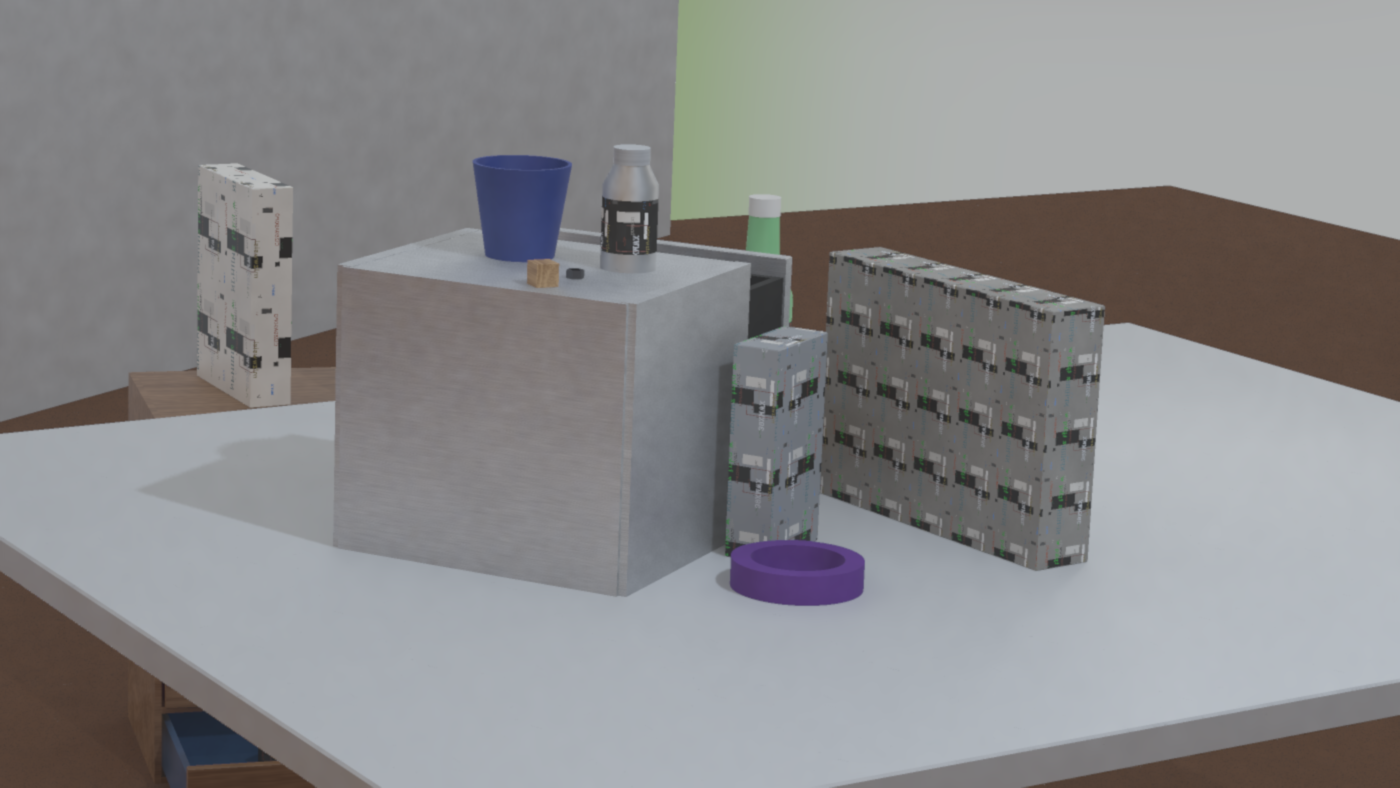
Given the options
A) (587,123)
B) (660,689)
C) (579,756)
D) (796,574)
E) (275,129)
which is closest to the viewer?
(579,756)

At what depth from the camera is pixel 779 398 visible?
265.6 cm

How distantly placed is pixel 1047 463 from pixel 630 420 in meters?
0.36

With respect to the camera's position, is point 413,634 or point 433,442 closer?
point 413,634

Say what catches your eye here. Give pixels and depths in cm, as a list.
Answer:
- box (962, 404): 274.7 cm

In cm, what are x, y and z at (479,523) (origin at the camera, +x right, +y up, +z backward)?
(-17.6, -10.3, -261.5)

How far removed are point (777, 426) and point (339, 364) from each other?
0.36 m

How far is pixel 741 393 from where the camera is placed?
266.5 centimetres

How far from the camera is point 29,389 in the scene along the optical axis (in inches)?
233.29

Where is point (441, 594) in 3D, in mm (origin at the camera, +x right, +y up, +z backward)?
(-202, -156, -2561)

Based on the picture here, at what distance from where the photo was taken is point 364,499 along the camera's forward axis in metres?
2.66

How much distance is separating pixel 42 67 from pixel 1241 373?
9.768 ft

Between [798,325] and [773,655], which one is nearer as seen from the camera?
[773,655]

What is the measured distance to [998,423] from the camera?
271.2 centimetres

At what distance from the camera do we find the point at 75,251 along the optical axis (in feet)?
19.64

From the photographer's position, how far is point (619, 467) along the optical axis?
2.55 metres

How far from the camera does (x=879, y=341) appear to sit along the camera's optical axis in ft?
9.27

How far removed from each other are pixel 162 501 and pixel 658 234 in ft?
17.02
